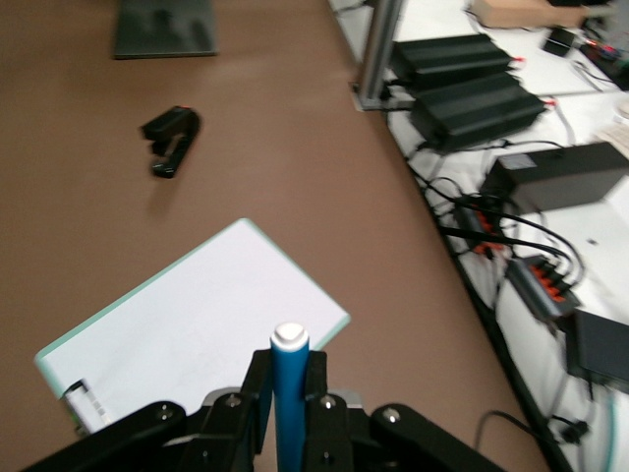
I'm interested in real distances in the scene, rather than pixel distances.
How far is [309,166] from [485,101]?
37.0 centimetres

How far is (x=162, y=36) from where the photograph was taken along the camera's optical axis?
0.82 meters

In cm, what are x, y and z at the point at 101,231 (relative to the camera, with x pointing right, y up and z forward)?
(-30.7, 0.9, 53.9)

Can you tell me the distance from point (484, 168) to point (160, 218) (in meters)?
0.57

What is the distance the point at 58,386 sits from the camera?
0.42 m

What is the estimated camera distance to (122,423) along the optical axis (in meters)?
0.10

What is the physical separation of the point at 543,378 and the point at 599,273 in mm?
220

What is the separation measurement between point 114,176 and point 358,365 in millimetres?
468

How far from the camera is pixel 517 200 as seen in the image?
59.7 centimetres

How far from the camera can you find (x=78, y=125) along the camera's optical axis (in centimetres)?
65.4

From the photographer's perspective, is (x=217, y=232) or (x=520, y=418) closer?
(x=520, y=418)

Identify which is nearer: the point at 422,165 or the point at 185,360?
the point at 185,360

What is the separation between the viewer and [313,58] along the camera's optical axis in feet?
2.77

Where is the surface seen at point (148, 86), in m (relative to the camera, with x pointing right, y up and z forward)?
(-0.326, 0.294, 0.732)

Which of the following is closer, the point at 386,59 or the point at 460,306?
the point at 460,306

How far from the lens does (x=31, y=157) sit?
1.976ft

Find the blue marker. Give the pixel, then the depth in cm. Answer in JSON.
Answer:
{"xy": [290, 384], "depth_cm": 15.2}

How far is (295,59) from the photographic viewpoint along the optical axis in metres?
0.83
